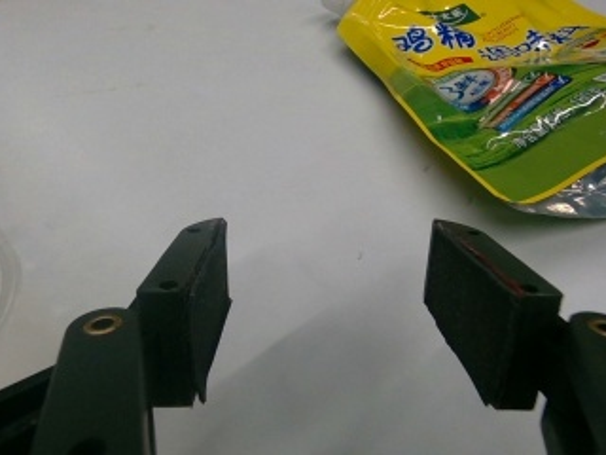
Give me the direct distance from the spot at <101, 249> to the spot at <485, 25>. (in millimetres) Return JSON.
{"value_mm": 231}
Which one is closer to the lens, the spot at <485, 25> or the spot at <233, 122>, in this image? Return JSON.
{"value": "spot at <233, 122>"}
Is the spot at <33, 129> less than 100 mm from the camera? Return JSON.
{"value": false}
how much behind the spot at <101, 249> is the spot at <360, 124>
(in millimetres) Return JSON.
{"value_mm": 45}
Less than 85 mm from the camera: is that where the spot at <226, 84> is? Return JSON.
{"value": false}
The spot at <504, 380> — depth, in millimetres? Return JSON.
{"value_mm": 72}
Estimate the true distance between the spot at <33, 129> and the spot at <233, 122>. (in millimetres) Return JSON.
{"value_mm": 96}
